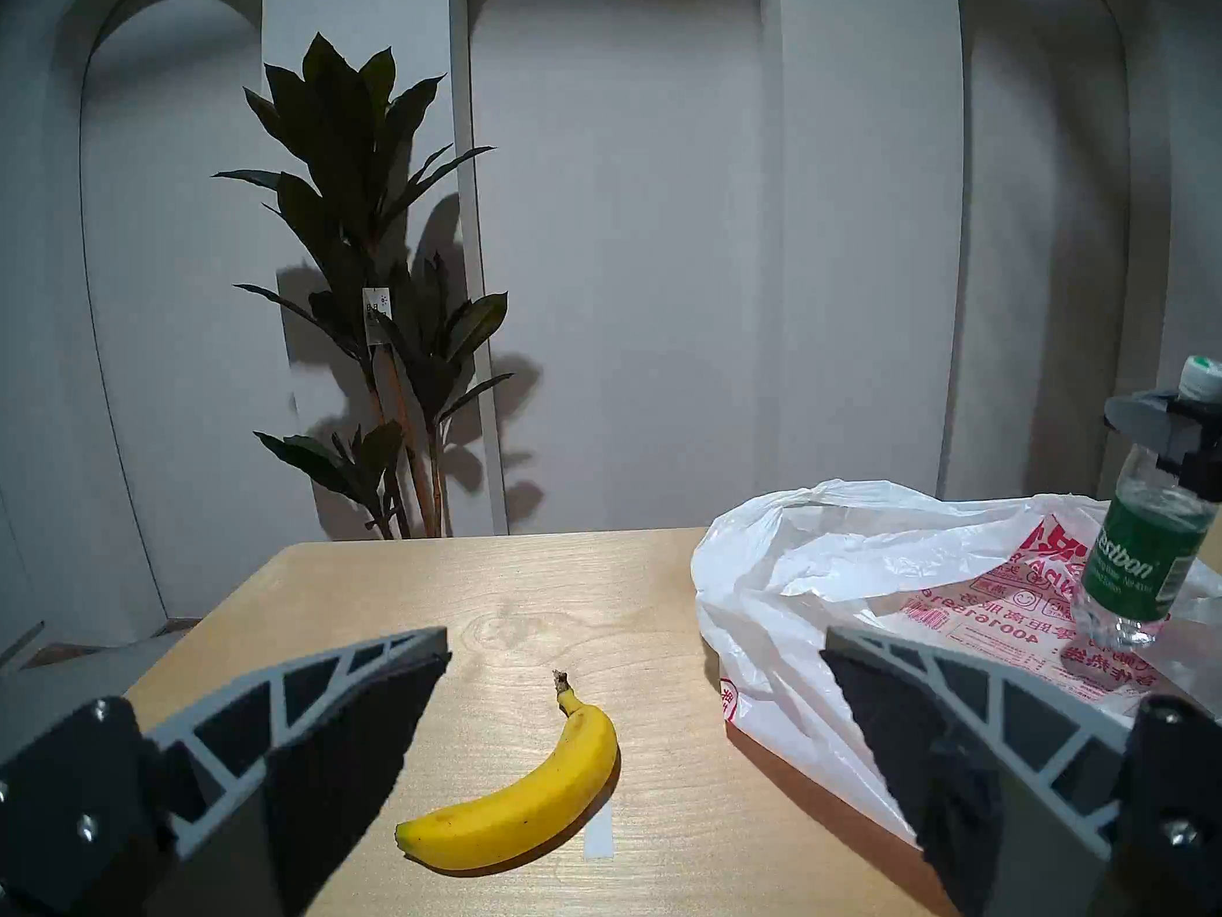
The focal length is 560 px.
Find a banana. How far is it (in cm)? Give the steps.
Location: (527, 796)
Edge pixels: (438, 869), (601, 711)
Size in the image = sqrt((601 - 438)**2 + (869 - 711)**2) = 227 px
Real size ~ 11.2 cm
Depth = focal length * real size / size in the image = 560 * 11.2 / 227 = 27.6 cm
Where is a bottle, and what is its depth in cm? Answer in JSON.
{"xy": [1144, 549], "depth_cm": 28.3}
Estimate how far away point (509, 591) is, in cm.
49.3
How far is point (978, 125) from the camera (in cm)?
153.3
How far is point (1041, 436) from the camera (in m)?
1.84
